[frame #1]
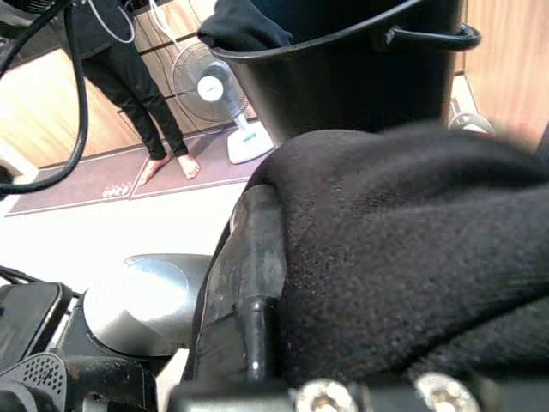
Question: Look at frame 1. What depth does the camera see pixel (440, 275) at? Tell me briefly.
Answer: Depth: 0.068 m.

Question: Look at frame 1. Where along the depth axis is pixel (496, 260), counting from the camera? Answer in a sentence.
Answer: The depth is 0.064 m.

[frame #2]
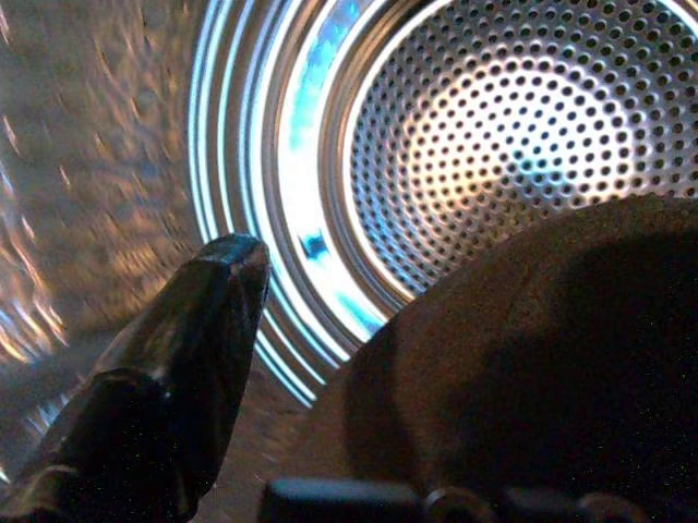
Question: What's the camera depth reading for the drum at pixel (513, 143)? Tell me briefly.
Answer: 0.417 m.

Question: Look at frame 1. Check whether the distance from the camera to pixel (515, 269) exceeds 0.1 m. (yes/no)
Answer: No.

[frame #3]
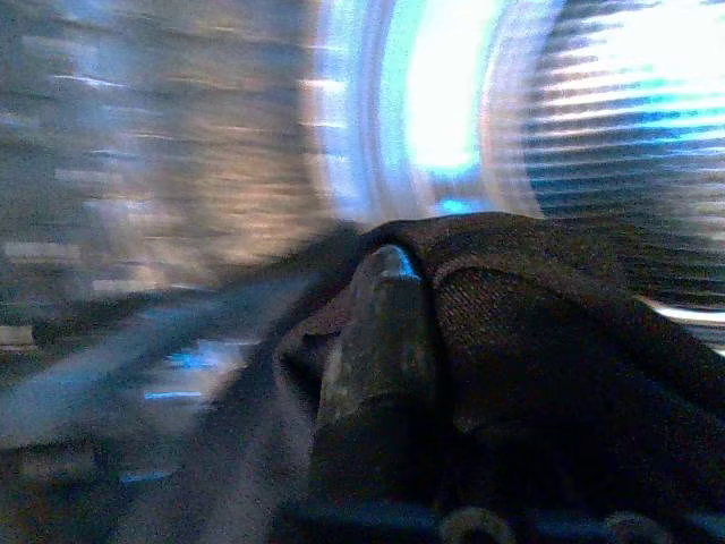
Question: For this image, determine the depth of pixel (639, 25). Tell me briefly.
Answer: Close to 0.350 m.

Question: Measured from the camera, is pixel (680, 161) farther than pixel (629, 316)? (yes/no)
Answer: Yes.

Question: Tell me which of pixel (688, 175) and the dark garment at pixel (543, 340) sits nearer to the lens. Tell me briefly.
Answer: Should be the dark garment at pixel (543, 340).

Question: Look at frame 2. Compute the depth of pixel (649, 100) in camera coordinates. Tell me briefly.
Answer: 0.366 m.

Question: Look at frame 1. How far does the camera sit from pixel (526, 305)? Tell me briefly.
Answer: About 0.062 m.

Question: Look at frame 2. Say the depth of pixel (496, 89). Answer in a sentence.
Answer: That's 0.412 m.

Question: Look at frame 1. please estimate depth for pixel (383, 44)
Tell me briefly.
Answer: Somewhere near 0.319 m.

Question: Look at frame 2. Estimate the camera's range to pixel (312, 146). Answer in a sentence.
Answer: Pixel (312, 146) sits about 0.463 m away.

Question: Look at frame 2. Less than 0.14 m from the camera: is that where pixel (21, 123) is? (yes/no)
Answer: No.

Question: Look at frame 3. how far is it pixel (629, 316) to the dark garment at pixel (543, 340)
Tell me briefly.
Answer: Straight line: 0.016 m.

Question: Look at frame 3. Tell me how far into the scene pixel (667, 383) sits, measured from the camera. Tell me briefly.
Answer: 0.072 m from the camera.

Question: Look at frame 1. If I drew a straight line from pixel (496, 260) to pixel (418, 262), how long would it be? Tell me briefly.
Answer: Roughly 0.014 m.

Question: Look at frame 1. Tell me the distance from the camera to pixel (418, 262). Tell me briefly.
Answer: Looks like 0.071 m.

